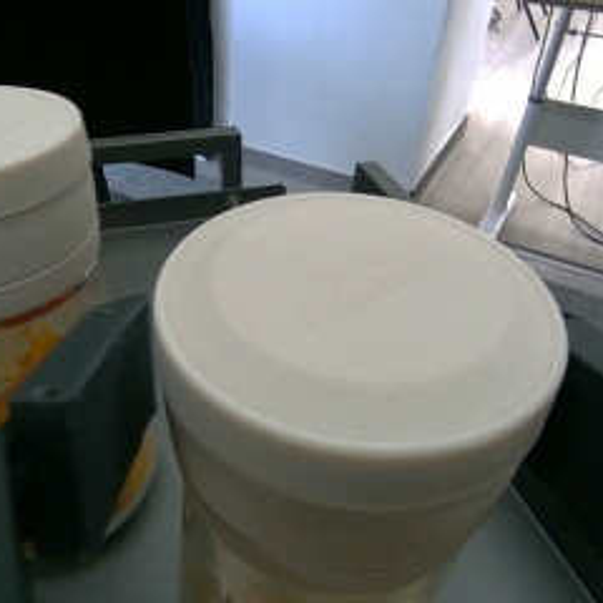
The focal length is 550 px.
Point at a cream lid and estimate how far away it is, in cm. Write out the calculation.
Pixel: (363, 345)
Endpoints: (157, 350), (566, 350)
Apparent size = 566 - 157 = 409 px
Actual size ≈ 5.1 cm
Depth = focal length * actual size / apparent size = 550 * 5.1 / 409 = 6.9 cm
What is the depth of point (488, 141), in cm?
218.3
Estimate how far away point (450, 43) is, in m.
1.523
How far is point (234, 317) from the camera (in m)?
0.069
